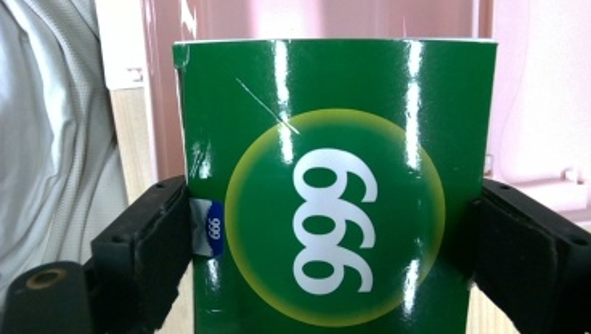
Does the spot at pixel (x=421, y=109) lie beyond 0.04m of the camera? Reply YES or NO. YES
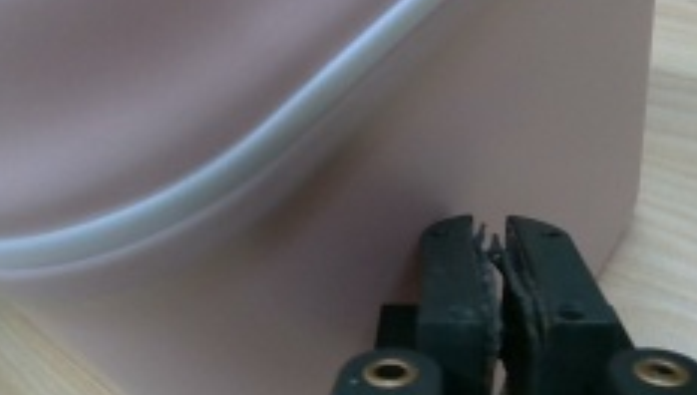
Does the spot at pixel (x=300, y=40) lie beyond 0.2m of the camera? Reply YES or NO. NO
